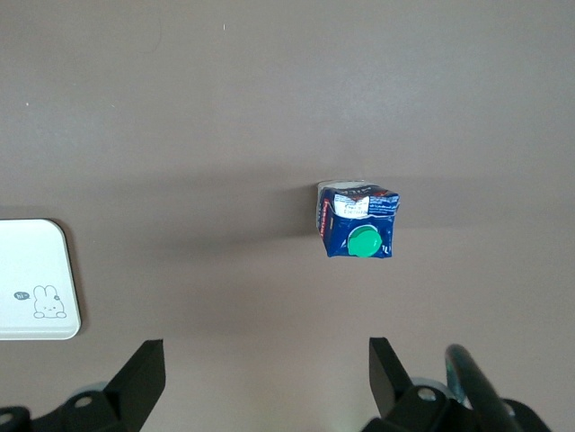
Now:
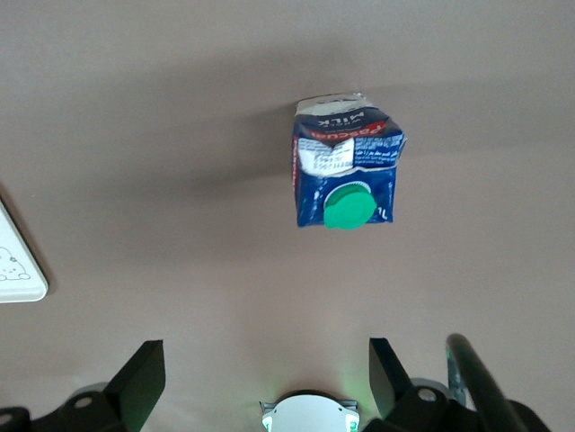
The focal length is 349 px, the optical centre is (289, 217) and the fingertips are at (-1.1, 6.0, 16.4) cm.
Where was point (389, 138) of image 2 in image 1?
[390, 197]
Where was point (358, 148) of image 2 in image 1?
[371, 202]
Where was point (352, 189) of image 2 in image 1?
[367, 228]
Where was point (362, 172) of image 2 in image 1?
[373, 217]
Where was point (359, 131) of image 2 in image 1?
[371, 194]
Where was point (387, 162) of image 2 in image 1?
[389, 212]
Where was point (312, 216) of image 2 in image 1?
[340, 245]
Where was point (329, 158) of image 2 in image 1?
[354, 207]
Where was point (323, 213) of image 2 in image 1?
[348, 243]
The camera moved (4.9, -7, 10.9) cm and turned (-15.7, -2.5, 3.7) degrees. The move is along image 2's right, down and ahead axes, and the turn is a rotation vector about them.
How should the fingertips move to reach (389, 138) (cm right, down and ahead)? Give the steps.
Match in image 1: (390, 197)
Lens distortion: small
Without the rotation = (390, 197) rotated by (15.7, 2.5, -3.7) degrees = (408, 88)
Disparity in y = 88 − 138 = -50 px
Pixels from centre = 88 − 217 = -129 px
Depth = (focal length × move down − pixels from centre × move ahead) ÷ disparity = (349 × (-7) − (-129) × 10.9) ÷ (-50) = (-2443 − (-1406.1)) ÷ (-50) = -1036.9 ÷ (-50) = 20.7 cm
Right of the camera = (x − centre x) × depth ÷ focal length = (389 − 289) × 20.7 ÷ 349 = 5.9 cm
Down from the camera = (y − centre y) × depth ÷ focal length = (138 − 217) × 20.7 ÷ 349 = -4.7 cm
Offset = (right, down, depth) − fingertips = (5.9, -4.7, 20.7) − (-1.1, 6.0, 16.4) = (7.0, -10.7, 4.3) cm
Would closing now pinch that exact spot? no
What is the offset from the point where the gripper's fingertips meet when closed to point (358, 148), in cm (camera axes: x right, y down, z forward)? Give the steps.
Match in image 1: (371, 202)
Lens distortion: small
Without the rotation = (371, 202) rotated by (15.7, 2.5, -3.7) degrees = (388, 95)
Disparity in y = 95 − 148 = -53 px
Pixels from centre = 95 − 217 = -122 px
Depth = (focal length × move down − pixels from centre × move ahead) ÷ disparity = (349 × (-7) − (-122) × 10.9) ÷ (-53) = (-2443 − (-1329.8)) ÷ (-53) = -1113.2 ÷ (-53) = 21.0 cm
Right of the camera = (x − centre x) × depth ÷ focal length = (358 − 289) × 21.0 ÷ 349 = 4.2 cm
Down from the camera = (y − centre y) × depth ÷ focal length = (148 − 217) × 21.0 ÷ 349 = -4.2 cm
Offset = (right, down, depth) − fingertips = (4.2, -4.2, 21.0) − (-1.1, 6.0, 16.4) = (5.3, -10.2, 4.6) cm
Would closing now pinch that exact spot? no
